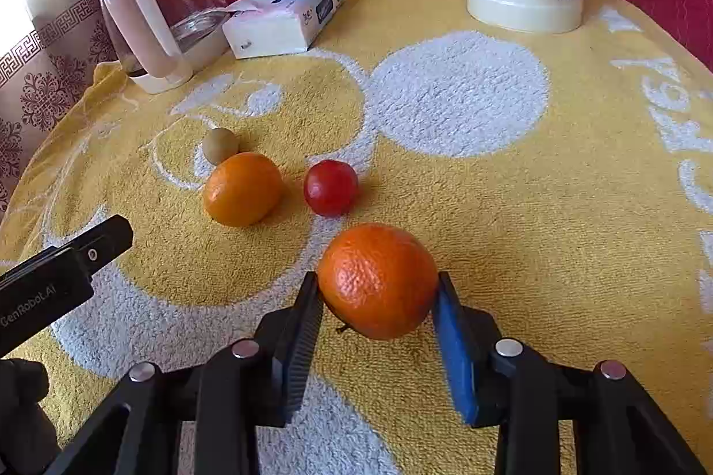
<question>Because of the small brown fruit at (220, 145), which side of the frame is the risky lane, left or right? Format: JSON</question>
<answer>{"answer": "left"}</answer>
<question>If the only one of the tangerine at (378, 280) and the tomato at (330, 188) left unmoved is the one nearest the lens, is the tomato at (330, 188) left unmoved? Format: JSON</question>
<answer>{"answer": "no"}</answer>
<question>Suppose the small brown fruit at (220, 145) got nudged directly toward the tangerine at (378, 280). Would it move to the right or left in the image? Format: JSON</question>
<answer>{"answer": "right"}</answer>
<question>With focus locked on the tangerine at (378, 280), does the small brown fruit at (220, 145) sit behind the focus or in front of the focus? Format: JSON</question>
<answer>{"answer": "behind the focus"}</answer>
